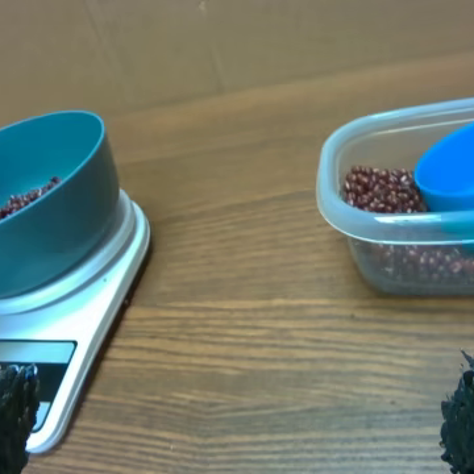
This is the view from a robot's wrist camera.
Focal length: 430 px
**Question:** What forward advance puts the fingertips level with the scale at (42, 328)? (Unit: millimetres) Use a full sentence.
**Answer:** Only counting the approach direction, the scale at (42, 328) is forward of the fingertip plane by 156 mm.

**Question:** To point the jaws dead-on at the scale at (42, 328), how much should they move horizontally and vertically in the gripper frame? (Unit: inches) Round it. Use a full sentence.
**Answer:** To line the gripper up with the scale at (42, 328) in its own frame, it should move 5 in left and 4 in down.

